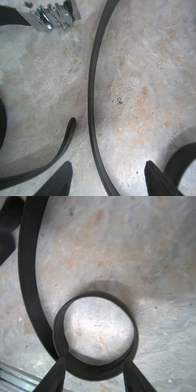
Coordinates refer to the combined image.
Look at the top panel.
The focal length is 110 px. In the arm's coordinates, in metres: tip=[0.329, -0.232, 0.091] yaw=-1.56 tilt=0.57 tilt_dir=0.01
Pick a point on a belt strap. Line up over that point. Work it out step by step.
Belt strap: at (92, 83)
Spot straight below the gripper: (110, 140)
Error right in the picture: about -0.028 m
Error up in the picture: about 0.081 m
Picture right, in the arm's axes = (cos(yaw), sin(yaw)) = (cos(-1.56), sin(-1.56)) = (0.011, -1.000)
Picture up, in the arm's axes = (-sin(yaw), cos(yaw)) = (1.000, 0.011)
Move = error right * picture right + error up * picture up = -0.028 * (0.011, -1.000) + 0.081 * (1.000, 0.011) = (0.081, 0.029) m
Goal = tip + move = (0.329, -0.232) + (0.081, 0.029) = (0.410, -0.203) m
Length of the move = sqrt(0.081^2 + 0.029^2) = 0.086 m
Already lined up (within 0.02 m)? 0.086 >= 0.02, so no
